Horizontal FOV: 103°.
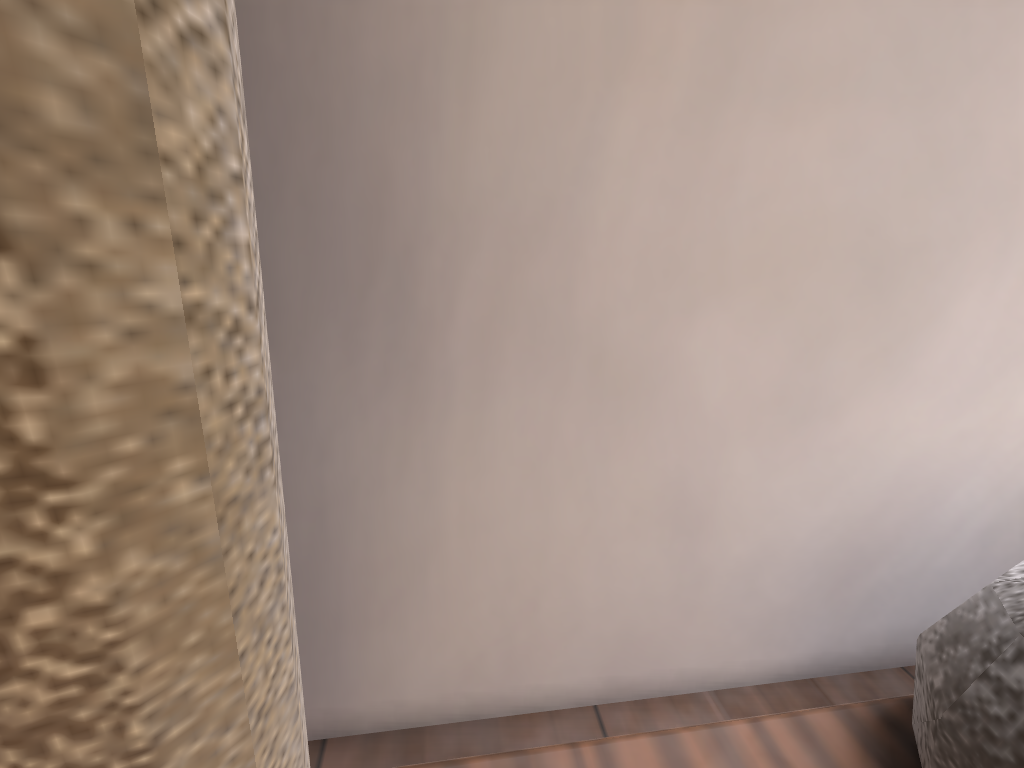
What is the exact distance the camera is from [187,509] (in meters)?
0.09

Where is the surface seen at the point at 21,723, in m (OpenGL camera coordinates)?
(-0.103, -0.071, -0.086)

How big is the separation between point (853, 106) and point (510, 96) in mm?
248

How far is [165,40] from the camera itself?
0.07 metres

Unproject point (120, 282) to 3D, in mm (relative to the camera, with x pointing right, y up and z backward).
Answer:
(-72, 19, -75)

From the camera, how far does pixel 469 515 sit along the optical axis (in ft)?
1.14

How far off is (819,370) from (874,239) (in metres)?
0.11

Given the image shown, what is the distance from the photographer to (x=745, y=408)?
0.36 metres

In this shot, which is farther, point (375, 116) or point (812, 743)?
point (812, 743)

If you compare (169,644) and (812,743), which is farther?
(812,743)

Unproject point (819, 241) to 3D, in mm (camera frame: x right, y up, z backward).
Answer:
(241, 112, -321)

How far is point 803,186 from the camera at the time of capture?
305 mm

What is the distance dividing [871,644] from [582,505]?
457 millimetres

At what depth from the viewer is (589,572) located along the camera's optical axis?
0.39 m

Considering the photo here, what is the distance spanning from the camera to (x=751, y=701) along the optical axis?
0.47 meters

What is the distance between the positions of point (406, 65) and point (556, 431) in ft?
0.87

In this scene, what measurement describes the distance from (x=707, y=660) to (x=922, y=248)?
17.95 inches

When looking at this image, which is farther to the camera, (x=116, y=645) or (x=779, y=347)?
(x=779, y=347)

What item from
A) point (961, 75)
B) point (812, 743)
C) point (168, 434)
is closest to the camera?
point (168, 434)

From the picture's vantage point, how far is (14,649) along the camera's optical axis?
0.08 m

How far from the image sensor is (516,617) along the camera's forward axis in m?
0.39

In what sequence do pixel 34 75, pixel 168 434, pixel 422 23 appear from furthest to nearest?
pixel 422 23 → pixel 168 434 → pixel 34 75

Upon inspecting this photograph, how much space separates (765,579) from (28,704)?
52.7 centimetres
